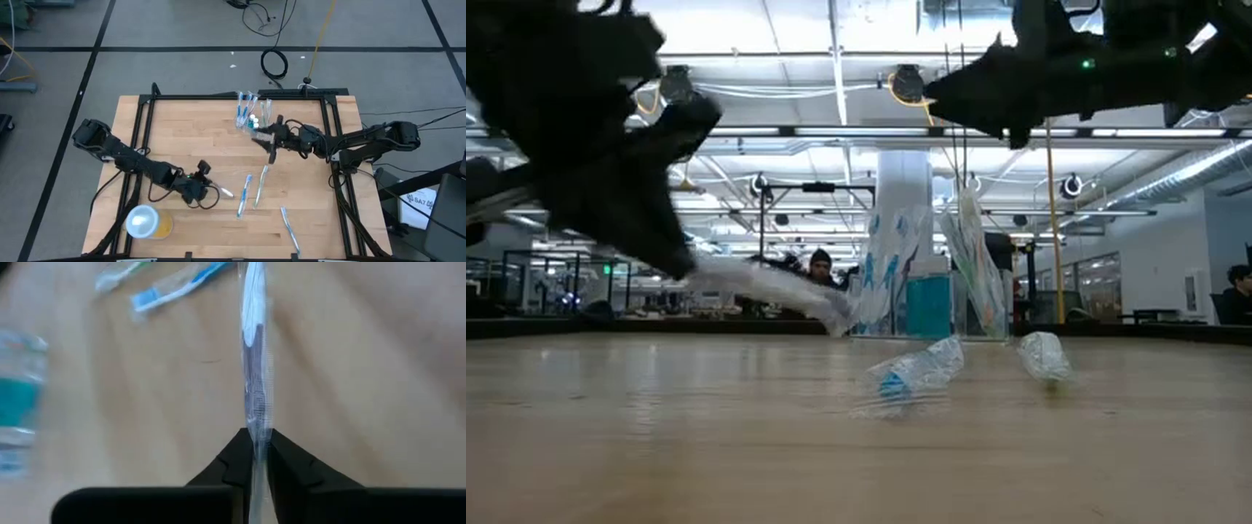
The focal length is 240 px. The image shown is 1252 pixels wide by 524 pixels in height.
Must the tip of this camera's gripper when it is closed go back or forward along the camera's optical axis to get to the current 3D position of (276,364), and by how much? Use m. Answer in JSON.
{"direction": "forward", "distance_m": 0.048}

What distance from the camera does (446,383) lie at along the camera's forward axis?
0.114 metres

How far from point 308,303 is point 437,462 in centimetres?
11.3

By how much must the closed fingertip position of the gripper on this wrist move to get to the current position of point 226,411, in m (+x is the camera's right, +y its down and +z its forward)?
(-0.016, -0.007, 0.059)

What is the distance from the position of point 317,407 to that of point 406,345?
0.056 m

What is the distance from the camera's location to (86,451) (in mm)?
232

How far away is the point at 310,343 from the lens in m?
0.149

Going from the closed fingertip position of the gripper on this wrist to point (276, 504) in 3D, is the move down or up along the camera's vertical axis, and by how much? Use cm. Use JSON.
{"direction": "down", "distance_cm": 2.1}

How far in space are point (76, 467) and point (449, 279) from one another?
0.321 m

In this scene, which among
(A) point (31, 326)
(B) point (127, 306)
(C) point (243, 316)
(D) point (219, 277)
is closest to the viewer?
(C) point (243, 316)

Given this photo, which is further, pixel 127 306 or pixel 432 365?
pixel 127 306

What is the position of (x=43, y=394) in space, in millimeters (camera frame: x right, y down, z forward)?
(-242, -2, 295)

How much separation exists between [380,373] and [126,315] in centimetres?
23.9

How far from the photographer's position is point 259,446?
0.099 meters

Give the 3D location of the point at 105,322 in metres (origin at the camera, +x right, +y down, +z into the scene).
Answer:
(-0.144, -0.081, 0.262)

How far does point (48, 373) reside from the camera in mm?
299

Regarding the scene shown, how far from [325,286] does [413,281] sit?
4.7 centimetres

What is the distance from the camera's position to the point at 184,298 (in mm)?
211

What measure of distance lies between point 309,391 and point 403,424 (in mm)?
51

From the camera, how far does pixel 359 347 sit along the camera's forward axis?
0.445ft

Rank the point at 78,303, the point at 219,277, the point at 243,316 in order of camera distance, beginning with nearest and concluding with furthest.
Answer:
1. the point at 243,316
2. the point at 219,277
3. the point at 78,303

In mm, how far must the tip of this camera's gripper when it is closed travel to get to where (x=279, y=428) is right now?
42

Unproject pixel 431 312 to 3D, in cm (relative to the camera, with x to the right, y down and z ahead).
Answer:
(10.3, -4.3, 12.2)

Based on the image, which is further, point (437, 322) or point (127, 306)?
point (127, 306)

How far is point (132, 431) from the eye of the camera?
0.682 ft

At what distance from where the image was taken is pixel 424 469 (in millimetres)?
111

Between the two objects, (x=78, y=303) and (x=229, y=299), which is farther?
(x=78, y=303)
